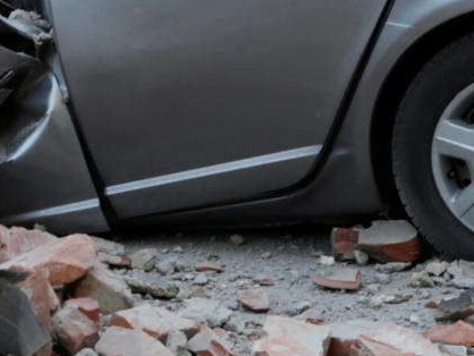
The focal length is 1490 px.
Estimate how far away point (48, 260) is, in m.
3.627
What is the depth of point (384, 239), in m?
4.254
